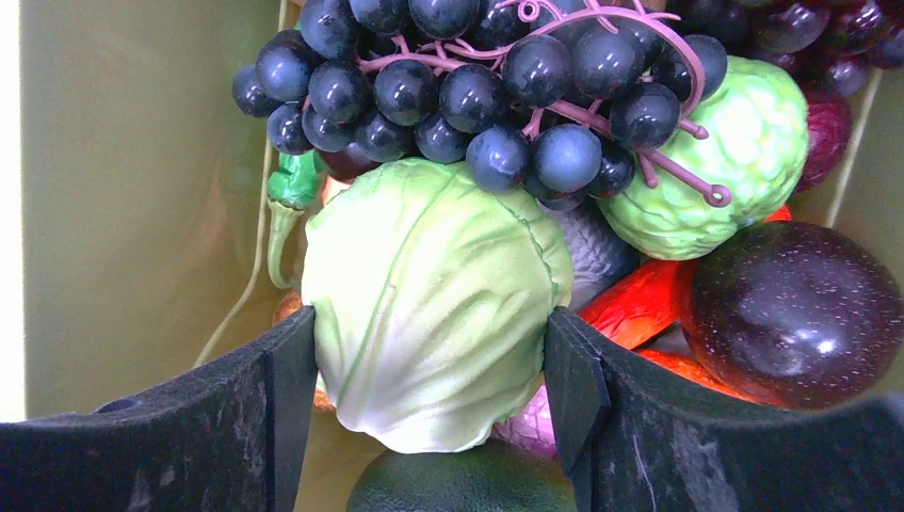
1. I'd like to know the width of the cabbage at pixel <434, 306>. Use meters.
0.070 m
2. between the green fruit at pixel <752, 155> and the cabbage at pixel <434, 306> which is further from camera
the green fruit
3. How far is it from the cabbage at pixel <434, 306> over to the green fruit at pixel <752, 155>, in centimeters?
11.1 cm
